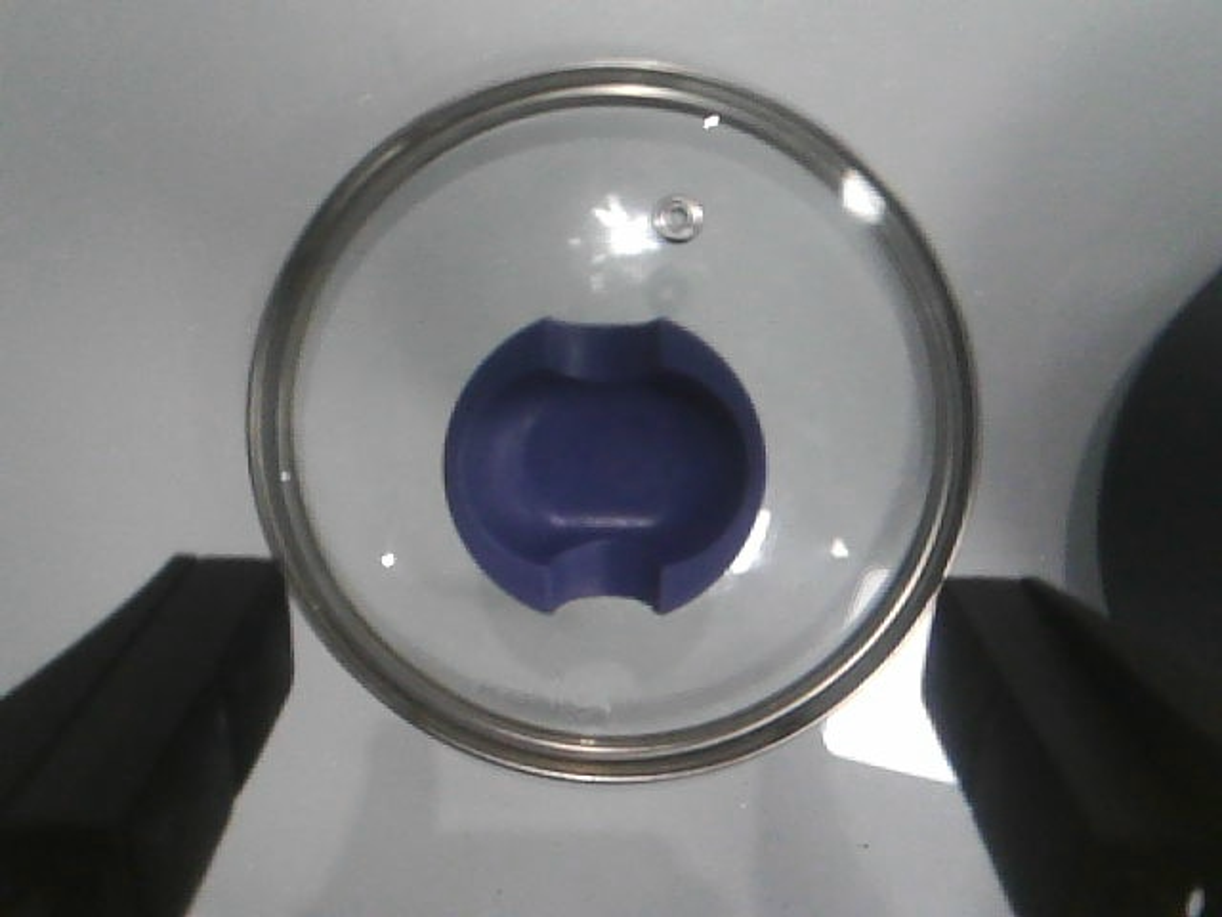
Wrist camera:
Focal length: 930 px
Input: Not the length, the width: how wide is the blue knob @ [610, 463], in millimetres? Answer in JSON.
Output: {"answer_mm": 61}
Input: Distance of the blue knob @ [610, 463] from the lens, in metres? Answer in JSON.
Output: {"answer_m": 0.186}
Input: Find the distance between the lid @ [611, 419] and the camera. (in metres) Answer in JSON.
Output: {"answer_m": 0.186}
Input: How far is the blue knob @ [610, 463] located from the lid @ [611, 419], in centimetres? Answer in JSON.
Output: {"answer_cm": 0.9}
